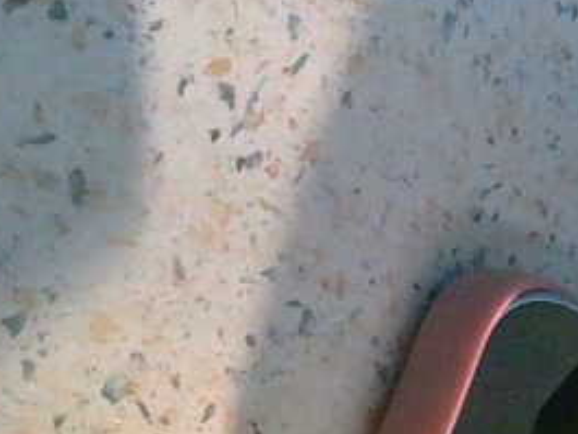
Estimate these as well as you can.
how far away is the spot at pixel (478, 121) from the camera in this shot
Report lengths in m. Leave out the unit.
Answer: 0.129
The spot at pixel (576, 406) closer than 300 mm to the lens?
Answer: yes
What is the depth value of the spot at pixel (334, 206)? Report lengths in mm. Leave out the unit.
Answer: 110
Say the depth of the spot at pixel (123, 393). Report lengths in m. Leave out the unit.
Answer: 0.092
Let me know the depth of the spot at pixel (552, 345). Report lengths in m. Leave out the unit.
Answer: 0.122
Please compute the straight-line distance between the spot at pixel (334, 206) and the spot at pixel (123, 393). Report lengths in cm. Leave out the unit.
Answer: 3.7
